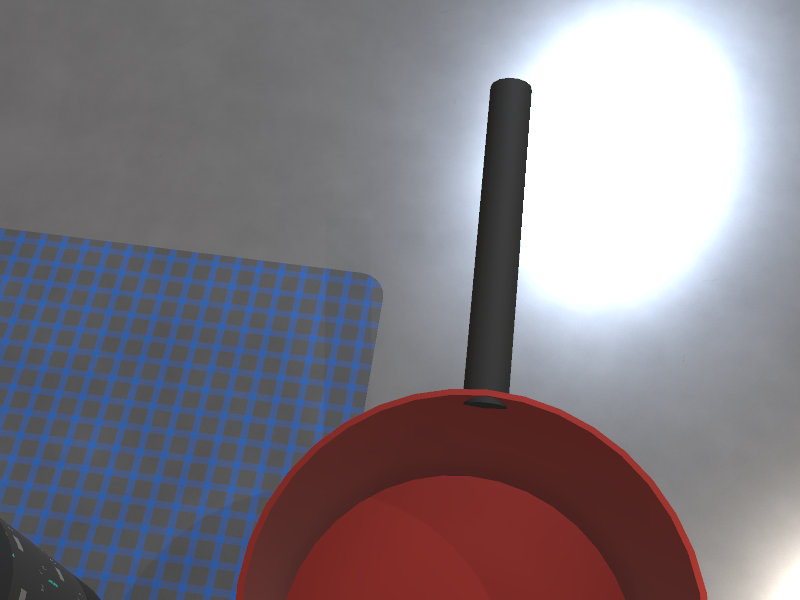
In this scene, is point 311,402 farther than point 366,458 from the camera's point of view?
Yes

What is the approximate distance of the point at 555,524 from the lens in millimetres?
540

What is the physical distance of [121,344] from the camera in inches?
23.43

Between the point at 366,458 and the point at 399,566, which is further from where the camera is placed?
the point at 399,566

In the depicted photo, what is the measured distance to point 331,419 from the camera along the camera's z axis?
1.879 ft

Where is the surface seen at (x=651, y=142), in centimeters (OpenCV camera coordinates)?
(17.3, -10.8, 67.0)

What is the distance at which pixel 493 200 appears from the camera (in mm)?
488

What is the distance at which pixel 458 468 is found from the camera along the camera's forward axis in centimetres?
54.2

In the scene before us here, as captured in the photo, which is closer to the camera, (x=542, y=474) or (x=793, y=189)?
(x=542, y=474)

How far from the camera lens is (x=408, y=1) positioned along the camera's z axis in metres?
0.731

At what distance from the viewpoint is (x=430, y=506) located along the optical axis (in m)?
0.544

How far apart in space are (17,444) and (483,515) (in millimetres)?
271

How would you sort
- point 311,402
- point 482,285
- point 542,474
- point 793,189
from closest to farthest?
point 482,285, point 542,474, point 311,402, point 793,189

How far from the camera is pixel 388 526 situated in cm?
53.9

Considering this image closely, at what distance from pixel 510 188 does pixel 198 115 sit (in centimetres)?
28.3

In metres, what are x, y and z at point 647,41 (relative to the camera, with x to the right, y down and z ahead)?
(0.181, -0.189, 0.714)

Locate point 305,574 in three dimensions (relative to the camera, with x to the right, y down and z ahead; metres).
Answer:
(-0.051, 0.148, 0.526)

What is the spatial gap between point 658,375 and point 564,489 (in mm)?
114

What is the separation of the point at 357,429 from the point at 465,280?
18.8cm

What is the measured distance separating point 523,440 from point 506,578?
87 mm

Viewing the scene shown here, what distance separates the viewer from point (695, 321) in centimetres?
60.5

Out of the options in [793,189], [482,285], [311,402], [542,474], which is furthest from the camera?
[793,189]

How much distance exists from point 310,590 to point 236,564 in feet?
0.144
